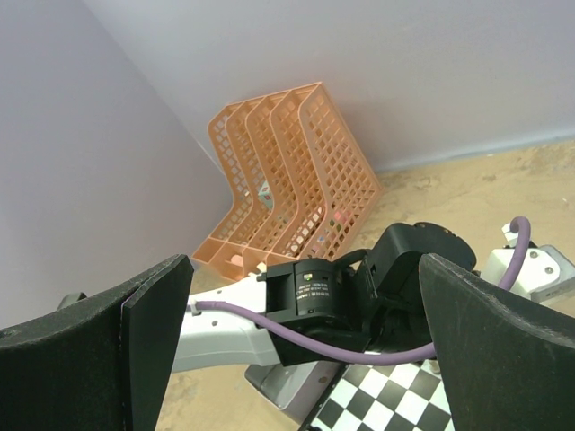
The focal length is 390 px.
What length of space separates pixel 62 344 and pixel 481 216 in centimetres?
66.8

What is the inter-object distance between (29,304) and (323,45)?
2.481 ft

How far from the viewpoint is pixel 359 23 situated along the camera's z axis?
2.205 feet

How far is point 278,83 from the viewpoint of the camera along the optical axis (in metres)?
0.847

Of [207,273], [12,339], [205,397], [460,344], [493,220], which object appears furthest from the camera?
[207,273]

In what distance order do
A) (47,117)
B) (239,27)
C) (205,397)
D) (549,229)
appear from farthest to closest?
(47,117), (239,27), (205,397), (549,229)

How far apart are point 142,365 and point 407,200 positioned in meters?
0.718

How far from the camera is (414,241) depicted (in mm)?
281

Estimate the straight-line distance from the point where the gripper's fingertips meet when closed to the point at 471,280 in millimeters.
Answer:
62

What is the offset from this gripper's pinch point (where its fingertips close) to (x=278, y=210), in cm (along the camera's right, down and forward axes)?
(-2.6, -2.8, 70.2)

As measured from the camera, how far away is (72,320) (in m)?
0.086

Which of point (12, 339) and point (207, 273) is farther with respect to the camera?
point (207, 273)

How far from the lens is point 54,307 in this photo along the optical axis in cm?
81.0

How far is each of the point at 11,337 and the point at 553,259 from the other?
1.139ft

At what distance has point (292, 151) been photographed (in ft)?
2.502

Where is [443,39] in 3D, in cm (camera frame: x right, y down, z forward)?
(25.8, -29.1, 63.3)

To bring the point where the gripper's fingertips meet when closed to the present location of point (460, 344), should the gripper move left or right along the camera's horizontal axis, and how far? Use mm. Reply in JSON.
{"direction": "right", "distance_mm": 42}

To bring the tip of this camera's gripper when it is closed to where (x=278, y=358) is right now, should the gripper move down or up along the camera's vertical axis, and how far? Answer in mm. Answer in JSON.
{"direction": "down", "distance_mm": 97}

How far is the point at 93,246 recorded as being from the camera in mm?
880

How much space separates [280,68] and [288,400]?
0.628 m

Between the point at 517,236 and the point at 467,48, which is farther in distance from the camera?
the point at 467,48

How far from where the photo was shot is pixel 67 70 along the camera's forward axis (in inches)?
34.66

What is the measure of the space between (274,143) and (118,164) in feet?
1.278

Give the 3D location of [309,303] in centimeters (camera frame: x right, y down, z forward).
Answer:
(1.7, 6.8, 30.1)

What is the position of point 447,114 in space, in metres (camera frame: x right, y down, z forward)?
(0.307, -0.193, 0.730)

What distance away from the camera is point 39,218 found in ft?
2.656

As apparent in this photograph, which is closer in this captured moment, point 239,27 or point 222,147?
point 239,27
